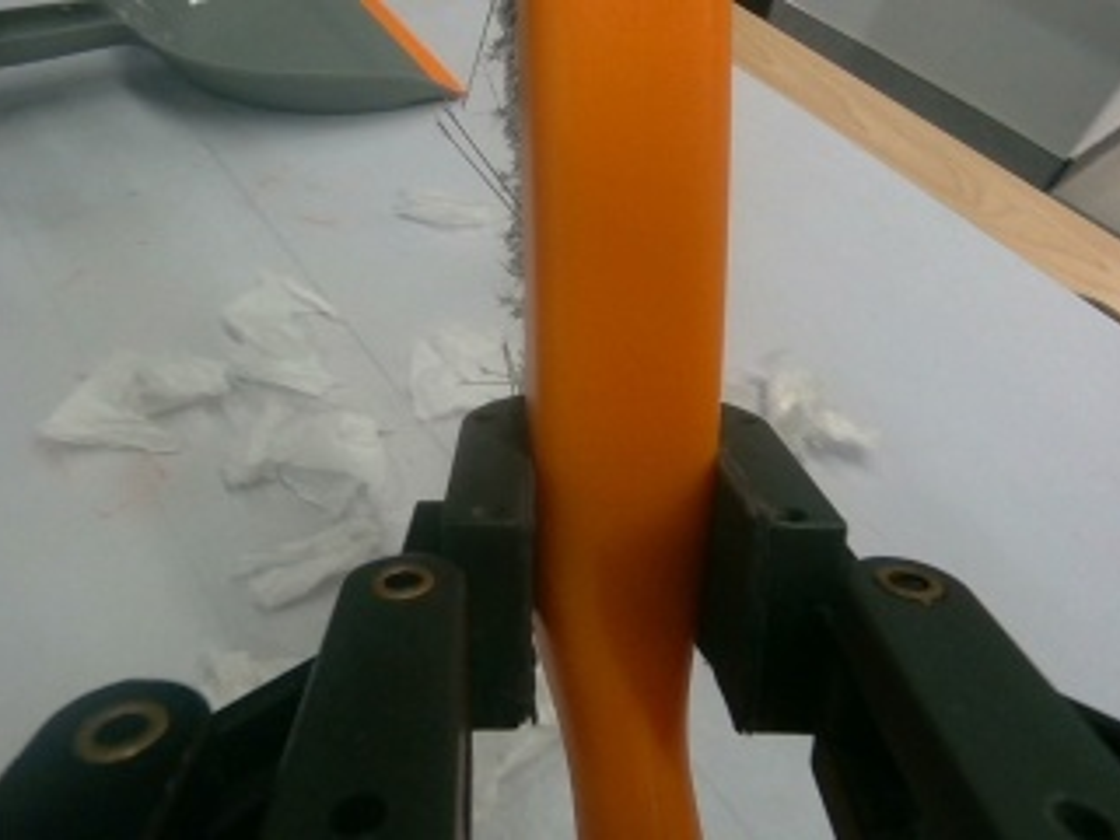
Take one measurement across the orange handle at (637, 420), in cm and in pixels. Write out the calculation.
Actual size ≈ 2.1 cm
Endpoints: (533, 420), (715, 420)
Size in the image = 715 − 533 = 182 px
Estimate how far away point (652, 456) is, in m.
0.086
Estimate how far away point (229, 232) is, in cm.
33.4
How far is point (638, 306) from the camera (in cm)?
8.2
